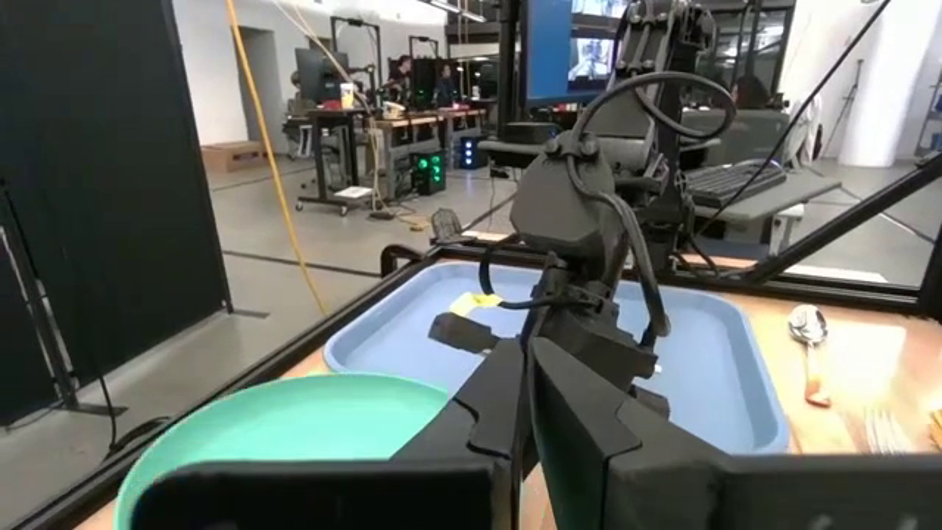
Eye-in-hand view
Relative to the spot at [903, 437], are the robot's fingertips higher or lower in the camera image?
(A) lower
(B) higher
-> B
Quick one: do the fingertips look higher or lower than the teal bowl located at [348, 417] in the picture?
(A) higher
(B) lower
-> A
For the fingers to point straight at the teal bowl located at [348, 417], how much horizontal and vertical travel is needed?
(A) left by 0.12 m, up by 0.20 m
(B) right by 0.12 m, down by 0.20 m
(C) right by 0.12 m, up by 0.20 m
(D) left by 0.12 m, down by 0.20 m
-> D
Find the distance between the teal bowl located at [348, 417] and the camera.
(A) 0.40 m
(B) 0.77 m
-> A
